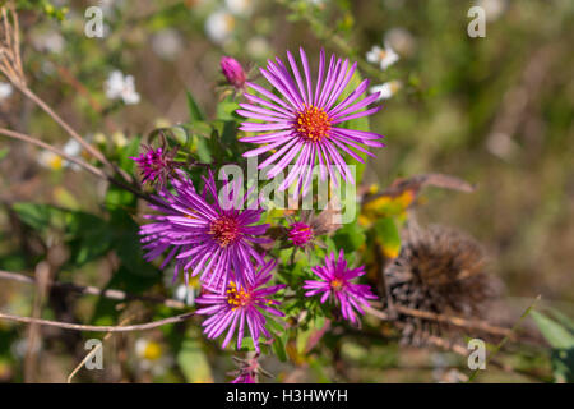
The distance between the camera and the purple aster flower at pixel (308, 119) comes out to 16.3 centimetres.
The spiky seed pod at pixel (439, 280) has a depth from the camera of 20.3 centimetres.
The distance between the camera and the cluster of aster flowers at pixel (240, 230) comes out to 15.6 centimetres.
